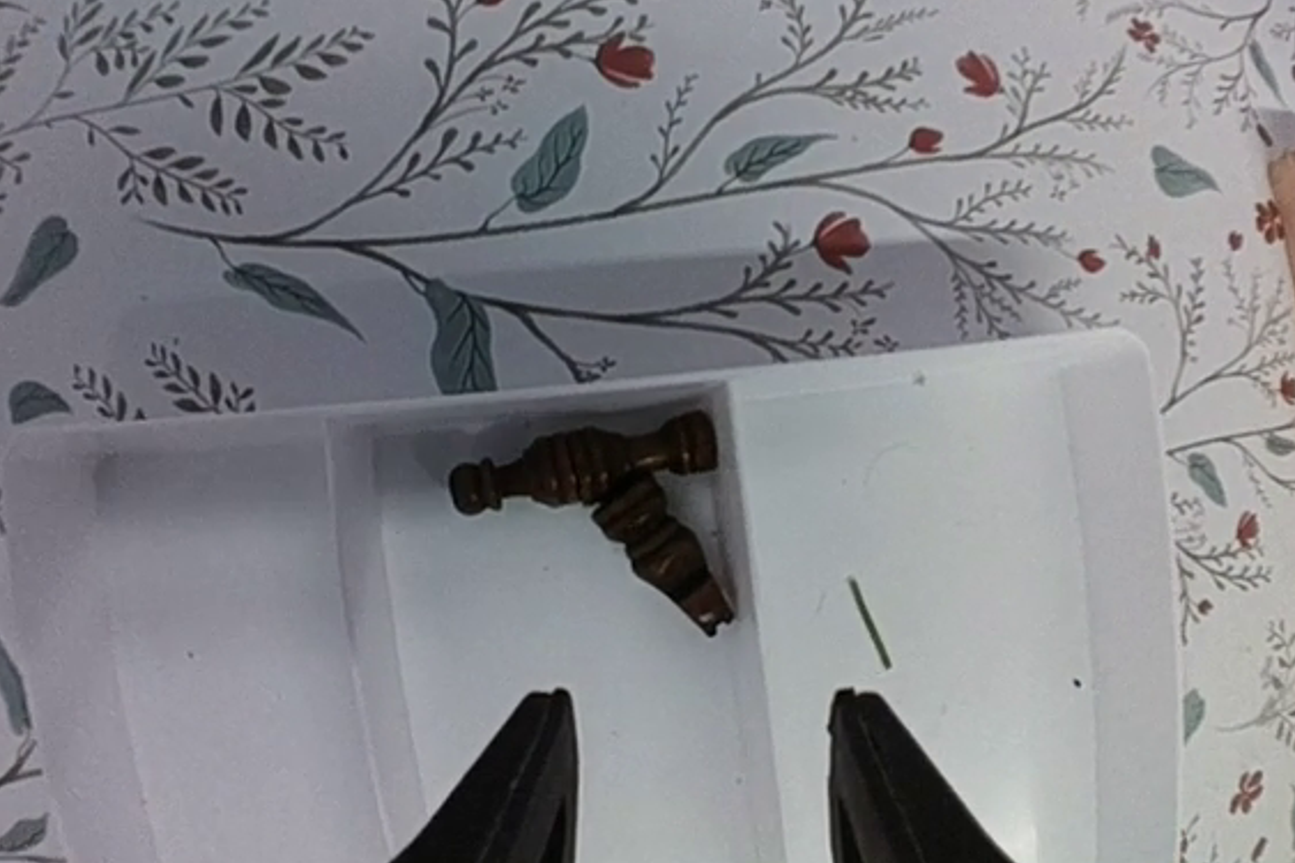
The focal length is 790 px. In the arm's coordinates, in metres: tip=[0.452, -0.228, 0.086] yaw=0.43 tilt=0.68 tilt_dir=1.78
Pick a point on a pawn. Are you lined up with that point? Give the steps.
Pawn: pixel (665, 553)
Going straight down, the gripper lands at: (644, 628)
Error right in the picture ≈ 0.003 m
Error up in the picture ≈ 0.018 m
Picture right, in the arm's axes = (cos(yaw), sin(yaw)) = (cos(0.43), sin(0.43)) = (0.909, 0.417)
Picture up, in the arm's axes = (-sin(yaw), cos(yaw)) = (-0.417, 0.909)
Move = error right × picture right + error up × picture up = 0.003 × (0.909, 0.417) + 0.018 × (-0.417, 0.909) = (-0.005, 0.018) m
Goal = tip + move = (0.452, -0.228) + (-0.005, 0.018) = (0.447, -0.210) m
Length of the move = √((-0.005)² + 0.018²) = 0.019 m
Lined up (within 0.02 m)? 0.019 < 0.02, so yes
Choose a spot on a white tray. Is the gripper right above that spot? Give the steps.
White tray: pixel (277, 645)
Going straight down, the gripper lands at: (644, 628)
Error right in the picture ≈ -0.087 m
Error up in the picture ≈ -0.008 m
Picture right, in the arm's axes = (cos(yaw), sin(yaw)) = (cos(0.43), sin(0.43)) = (0.909, 0.417)
Picture up, in the arm's axes = (-sin(yaw), cos(yaw)) = (-0.417, 0.909)
Move = error right × picture right + error up × picture up = -0.087 × (0.909, 0.417) + (-0.008) × (-0.417, 0.909) = (-0.076, -0.044) m
Goal = tip + move = (0.452, -0.228) + (-0.076, -0.044) = (0.376, -0.272) m
Length of the move = √((-0.076)² + (-0.044)²) = 0.088 m
Lined up (within 0.02 m)? 0.088 ≥ 0.02, so no
